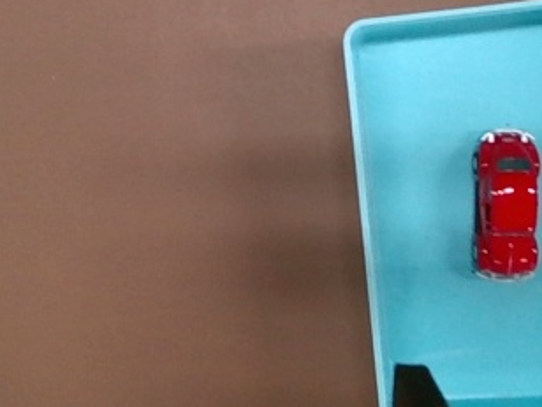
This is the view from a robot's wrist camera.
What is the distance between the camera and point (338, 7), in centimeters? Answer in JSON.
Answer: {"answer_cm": 51.6}
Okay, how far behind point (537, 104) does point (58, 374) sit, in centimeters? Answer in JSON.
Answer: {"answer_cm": 9.0}
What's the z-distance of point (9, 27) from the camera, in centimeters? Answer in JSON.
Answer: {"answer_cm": 54.5}
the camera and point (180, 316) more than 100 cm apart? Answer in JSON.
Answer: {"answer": false}
